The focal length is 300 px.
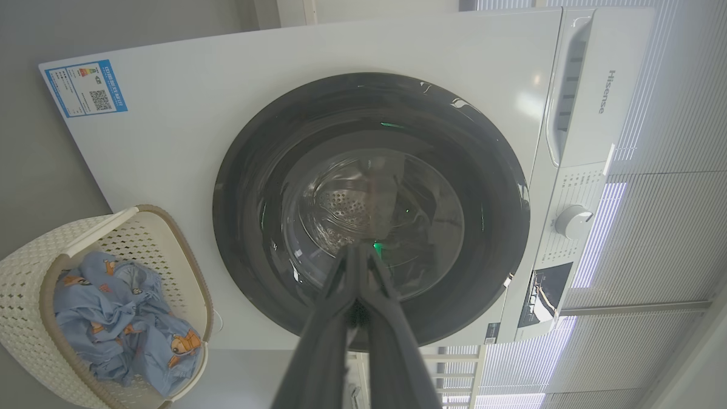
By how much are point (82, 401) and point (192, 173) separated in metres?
0.348

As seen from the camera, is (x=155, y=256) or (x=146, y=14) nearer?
(x=155, y=256)

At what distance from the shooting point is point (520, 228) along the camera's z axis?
43.6cm

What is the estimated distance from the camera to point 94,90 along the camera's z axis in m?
0.408

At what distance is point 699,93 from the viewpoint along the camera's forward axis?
125.5cm

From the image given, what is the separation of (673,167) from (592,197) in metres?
1.554

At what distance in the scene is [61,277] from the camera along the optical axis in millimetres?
391

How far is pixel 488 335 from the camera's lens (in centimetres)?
59.6

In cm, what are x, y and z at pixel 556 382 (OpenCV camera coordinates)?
(146.0, 134.6, 213.0)

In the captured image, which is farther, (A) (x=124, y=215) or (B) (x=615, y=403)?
(B) (x=615, y=403)

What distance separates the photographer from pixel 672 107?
1.308m

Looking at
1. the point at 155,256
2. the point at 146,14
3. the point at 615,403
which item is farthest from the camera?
the point at 615,403

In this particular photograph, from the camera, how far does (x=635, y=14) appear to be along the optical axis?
0.351 metres

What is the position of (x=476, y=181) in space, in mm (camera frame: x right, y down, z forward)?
(161, -32, 425)

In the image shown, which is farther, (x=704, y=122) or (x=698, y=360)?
(x=698, y=360)

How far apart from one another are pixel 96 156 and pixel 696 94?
6.877 feet

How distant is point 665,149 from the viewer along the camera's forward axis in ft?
4.577

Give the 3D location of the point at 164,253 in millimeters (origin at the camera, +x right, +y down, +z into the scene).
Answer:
(-342, 85, 511)

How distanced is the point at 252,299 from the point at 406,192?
0.322 meters

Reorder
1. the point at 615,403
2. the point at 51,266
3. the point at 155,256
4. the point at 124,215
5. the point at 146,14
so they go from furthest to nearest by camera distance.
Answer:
the point at 615,403, the point at 146,14, the point at 155,256, the point at 124,215, the point at 51,266

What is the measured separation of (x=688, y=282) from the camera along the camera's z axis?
171.7 centimetres

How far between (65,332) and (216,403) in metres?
0.571

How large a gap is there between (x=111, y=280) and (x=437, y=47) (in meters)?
0.562
